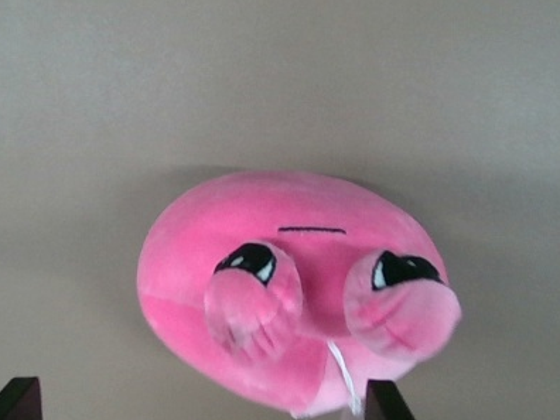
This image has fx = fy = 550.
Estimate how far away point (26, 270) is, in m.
0.418
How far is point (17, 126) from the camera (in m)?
0.403
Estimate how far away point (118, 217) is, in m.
0.413
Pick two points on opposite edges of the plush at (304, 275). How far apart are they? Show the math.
True size ≈ 14.1 cm
Opposite edges: (234, 393), (358, 186)
Apparent size = √((358 − 234)² + (393 − 186)²) = 241 px
